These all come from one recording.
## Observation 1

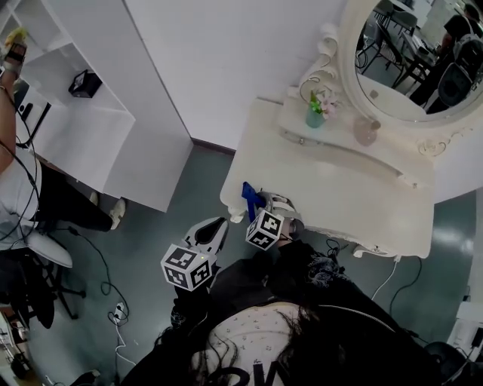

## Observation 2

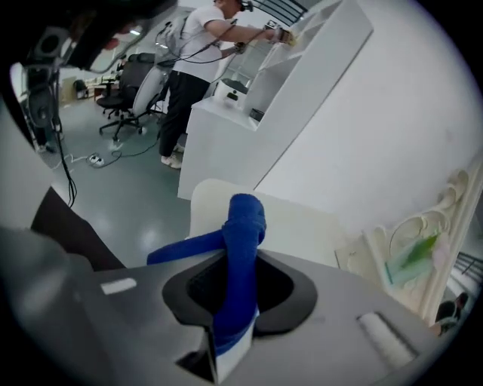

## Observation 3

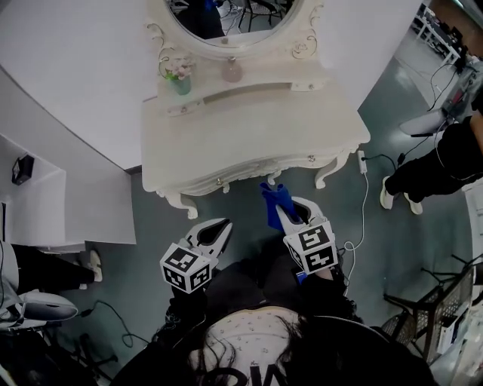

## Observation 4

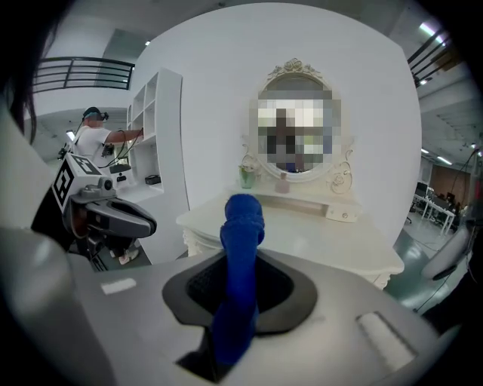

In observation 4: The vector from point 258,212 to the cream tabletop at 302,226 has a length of 44.9 cm.
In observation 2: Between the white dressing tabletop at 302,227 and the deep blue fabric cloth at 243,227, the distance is 17.9 cm.
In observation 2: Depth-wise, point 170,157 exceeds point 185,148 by 44.6 cm.
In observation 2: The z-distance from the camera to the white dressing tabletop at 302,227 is 21.4 cm.
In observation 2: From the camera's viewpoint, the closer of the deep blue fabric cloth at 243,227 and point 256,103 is the deep blue fabric cloth at 243,227.
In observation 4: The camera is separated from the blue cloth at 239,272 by 7.3 cm.
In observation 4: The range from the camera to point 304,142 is 55.9 cm.
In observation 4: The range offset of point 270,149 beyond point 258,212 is 54.8 cm.
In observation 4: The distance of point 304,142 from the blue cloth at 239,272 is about 68.8 cm.
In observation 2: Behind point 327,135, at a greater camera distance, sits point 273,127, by 14.2 cm.
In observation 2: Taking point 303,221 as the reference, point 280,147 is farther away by 46.3 cm.
